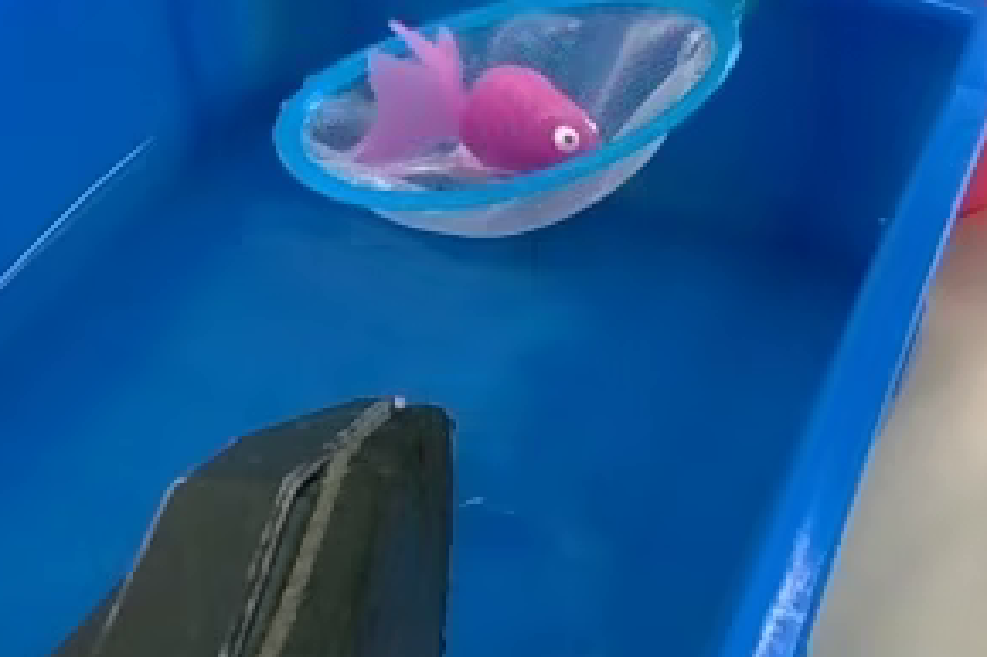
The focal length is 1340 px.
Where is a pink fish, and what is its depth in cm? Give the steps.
Location: (515, 124)
Edges: (376, 93), (580, 108)
Size in the image = √((580 - 376)² + (108 - 93)²) = 205 px
Actual size ≈ 3.6 cm
Depth = focal length · actual size / size in the image = 1340 · 3.6 / 205 = 23.5 cm
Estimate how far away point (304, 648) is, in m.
0.060
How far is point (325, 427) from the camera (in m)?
0.078
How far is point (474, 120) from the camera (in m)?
0.237
